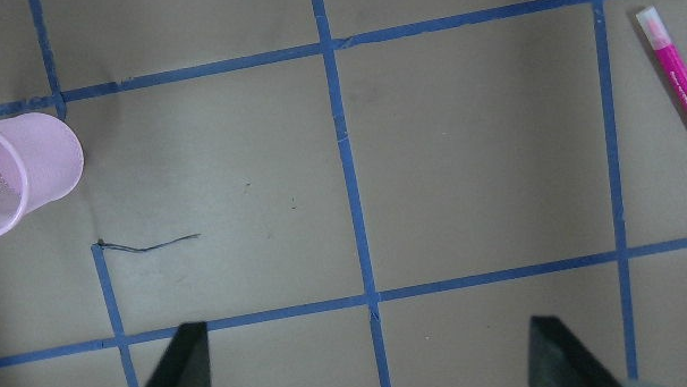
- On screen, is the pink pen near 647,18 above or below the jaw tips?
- above
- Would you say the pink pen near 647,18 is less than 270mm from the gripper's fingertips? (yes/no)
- no
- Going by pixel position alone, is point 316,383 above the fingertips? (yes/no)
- no
